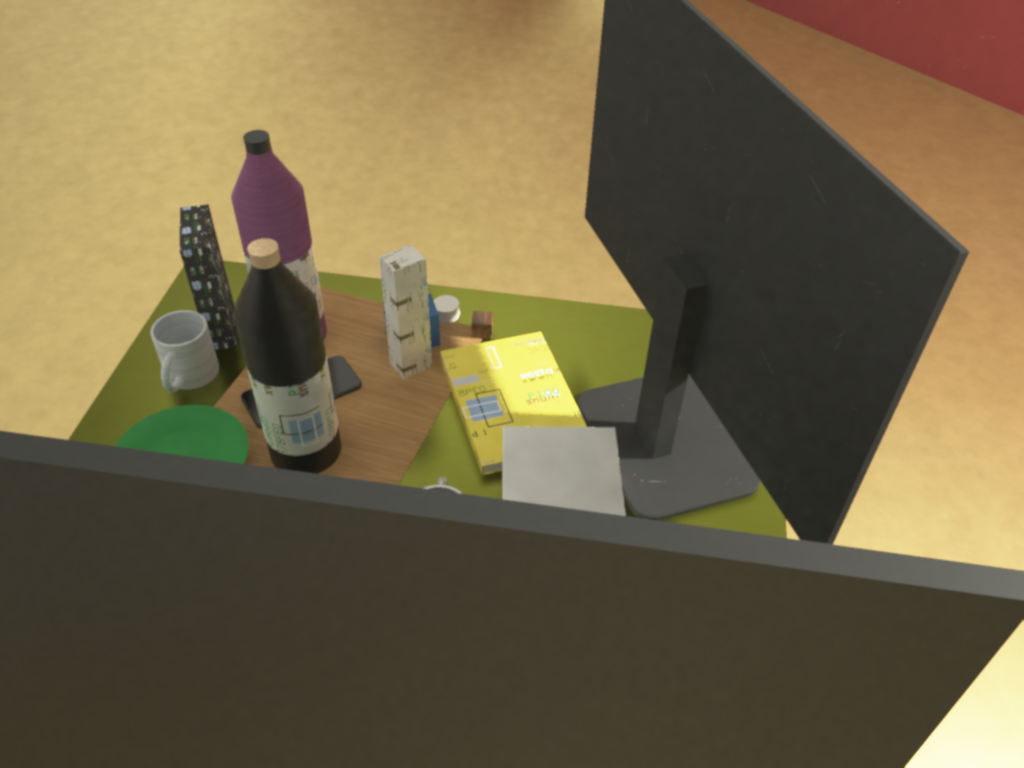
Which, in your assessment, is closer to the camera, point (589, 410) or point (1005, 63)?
point (589, 410)

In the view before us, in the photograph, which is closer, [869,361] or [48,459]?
[48,459]

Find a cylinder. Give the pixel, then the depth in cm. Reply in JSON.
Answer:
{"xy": [447, 308], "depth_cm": 130.2}

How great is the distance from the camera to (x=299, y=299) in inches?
37.42

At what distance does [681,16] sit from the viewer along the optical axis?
88.0cm

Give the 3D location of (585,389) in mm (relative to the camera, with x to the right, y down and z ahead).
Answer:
(99, 7, 1224)

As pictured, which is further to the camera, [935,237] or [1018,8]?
[1018,8]

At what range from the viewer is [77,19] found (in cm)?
375.8

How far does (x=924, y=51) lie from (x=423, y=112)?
6.406 ft

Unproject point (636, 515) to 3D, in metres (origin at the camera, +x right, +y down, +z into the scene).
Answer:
(0.147, 0.155, 1.074)

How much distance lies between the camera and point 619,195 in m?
1.117

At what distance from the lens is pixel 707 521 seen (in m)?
1.074

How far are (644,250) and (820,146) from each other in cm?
37.6

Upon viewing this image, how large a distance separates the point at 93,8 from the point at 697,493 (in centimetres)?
379.4

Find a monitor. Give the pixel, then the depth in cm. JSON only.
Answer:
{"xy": [749, 277], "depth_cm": 86.3}

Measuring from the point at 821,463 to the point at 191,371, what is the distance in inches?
31.26

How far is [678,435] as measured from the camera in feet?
3.791

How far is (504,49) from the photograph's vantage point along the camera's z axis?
11.957 ft

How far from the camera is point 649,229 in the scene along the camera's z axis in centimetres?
105.5
